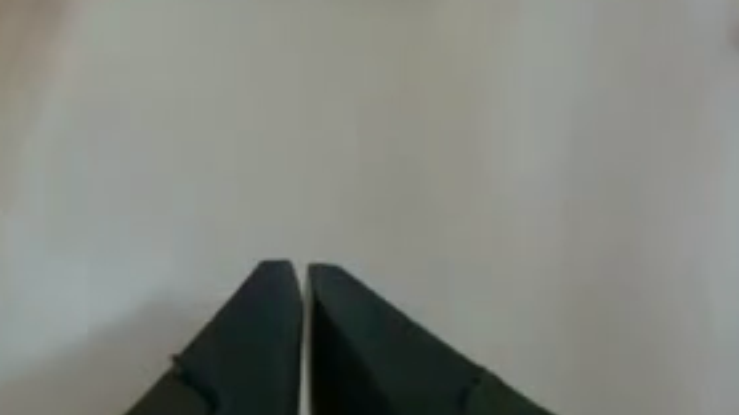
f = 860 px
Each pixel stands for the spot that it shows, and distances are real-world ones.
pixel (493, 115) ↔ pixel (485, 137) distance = 5 mm.
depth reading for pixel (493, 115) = 164 mm.
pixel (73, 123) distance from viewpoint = 126 mm.
